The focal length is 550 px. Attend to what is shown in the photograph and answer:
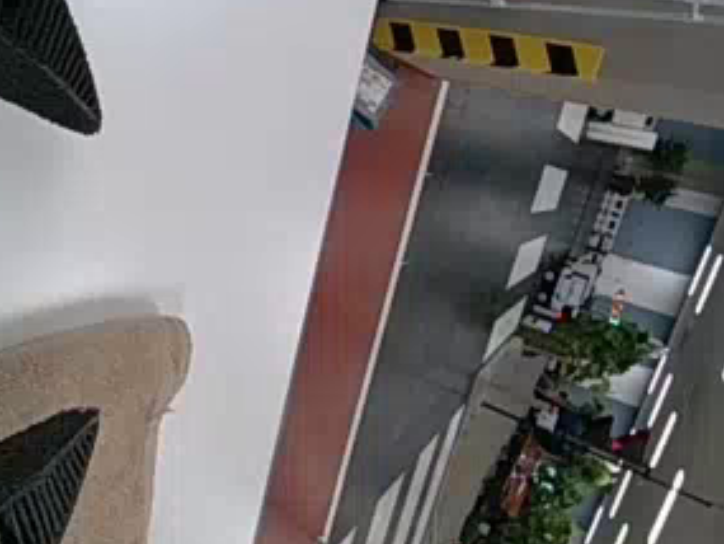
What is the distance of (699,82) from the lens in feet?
5.355

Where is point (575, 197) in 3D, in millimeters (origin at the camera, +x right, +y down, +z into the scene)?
(3378, -1199, 9055)

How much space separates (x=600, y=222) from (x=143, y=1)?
44.264ft

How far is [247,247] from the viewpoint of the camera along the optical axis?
41.2cm

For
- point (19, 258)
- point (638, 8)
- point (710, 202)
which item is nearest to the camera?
point (19, 258)

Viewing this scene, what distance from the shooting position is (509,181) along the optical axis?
4807mm

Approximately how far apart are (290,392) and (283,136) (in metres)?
2.121

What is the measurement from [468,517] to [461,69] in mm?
9350

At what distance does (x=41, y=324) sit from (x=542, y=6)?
70.56 inches

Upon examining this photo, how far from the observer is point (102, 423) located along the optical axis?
0.314 meters

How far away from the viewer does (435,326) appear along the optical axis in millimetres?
4209

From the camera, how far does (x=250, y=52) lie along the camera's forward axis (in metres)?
0.351

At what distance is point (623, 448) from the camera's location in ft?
19.336

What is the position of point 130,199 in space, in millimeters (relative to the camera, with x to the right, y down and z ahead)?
(-132, -41, 302)

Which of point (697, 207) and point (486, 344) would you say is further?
point (697, 207)

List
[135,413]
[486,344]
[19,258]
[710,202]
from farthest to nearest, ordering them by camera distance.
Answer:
[710,202] → [486,344] → [135,413] → [19,258]

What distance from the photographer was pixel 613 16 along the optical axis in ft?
5.521

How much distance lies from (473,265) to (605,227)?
906.2 cm

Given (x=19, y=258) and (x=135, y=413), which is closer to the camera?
(x=19, y=258)

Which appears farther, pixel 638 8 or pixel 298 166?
pixel 638 8

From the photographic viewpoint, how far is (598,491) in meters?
10.794

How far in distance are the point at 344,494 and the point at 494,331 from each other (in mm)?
3555

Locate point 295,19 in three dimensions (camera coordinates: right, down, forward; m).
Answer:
(-0.047, -0.176, 0.379)
